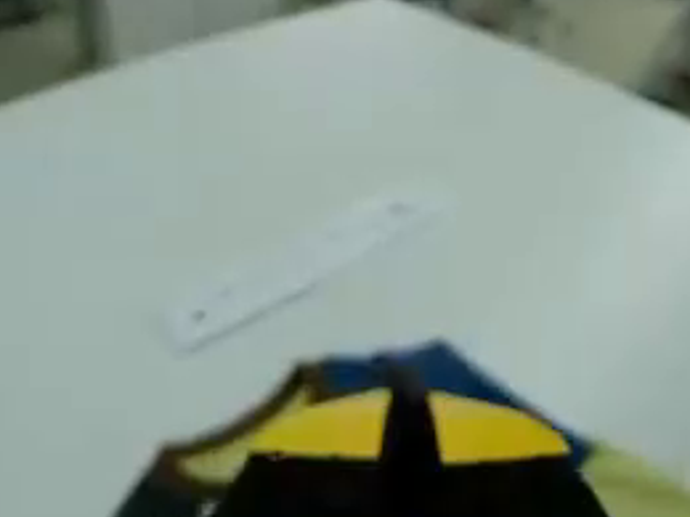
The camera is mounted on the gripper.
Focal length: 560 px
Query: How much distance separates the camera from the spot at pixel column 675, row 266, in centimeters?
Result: 49.9
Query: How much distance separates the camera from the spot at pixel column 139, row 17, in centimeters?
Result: 201.7
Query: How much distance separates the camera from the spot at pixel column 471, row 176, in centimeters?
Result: 62.5
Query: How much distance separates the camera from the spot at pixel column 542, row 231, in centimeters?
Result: 54.9
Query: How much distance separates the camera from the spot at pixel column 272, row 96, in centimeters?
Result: 77.6
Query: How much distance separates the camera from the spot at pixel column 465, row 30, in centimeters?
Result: 97.4
